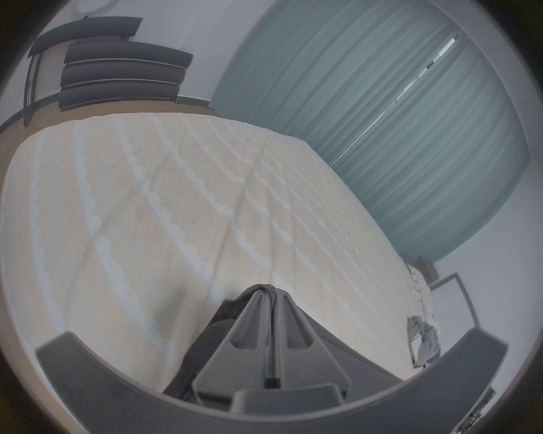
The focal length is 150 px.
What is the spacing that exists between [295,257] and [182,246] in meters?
0.175

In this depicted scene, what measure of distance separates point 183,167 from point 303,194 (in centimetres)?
31.7

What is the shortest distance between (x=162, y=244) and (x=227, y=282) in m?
0.083

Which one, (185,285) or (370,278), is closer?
(185,285)

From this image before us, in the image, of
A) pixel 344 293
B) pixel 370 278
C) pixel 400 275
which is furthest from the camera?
pixel 400 275

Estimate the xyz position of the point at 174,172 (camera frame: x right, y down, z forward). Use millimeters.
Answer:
(-148, -69, 196)

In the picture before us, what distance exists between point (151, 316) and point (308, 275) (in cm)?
22.4

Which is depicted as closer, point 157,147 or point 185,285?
point 185,285

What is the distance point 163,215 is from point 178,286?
0.086 meters

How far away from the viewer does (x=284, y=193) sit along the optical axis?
0.353 m

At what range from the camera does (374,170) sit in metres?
1.119

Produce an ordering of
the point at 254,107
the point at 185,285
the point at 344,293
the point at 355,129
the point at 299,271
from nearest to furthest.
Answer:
the point at 185,285 → the point at 299,271 → the point at 344,293 → the point at 355,129 → the point at 254,107

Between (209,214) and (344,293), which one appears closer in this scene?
(209,214)

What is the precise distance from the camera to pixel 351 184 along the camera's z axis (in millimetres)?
1267

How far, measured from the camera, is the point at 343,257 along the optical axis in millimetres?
348

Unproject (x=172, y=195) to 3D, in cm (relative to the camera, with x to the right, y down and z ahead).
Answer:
(-13.2, -3.0, 17.6)

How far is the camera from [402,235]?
3.998 ft

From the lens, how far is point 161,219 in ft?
0.488

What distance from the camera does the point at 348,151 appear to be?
3.802ft

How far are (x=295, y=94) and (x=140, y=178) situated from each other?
1.523 meters

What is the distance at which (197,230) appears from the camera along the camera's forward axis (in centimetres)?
17.0

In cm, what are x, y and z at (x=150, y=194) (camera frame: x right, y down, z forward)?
(-15.3, -2.9, 15.5)

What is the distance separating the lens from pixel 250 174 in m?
0.313
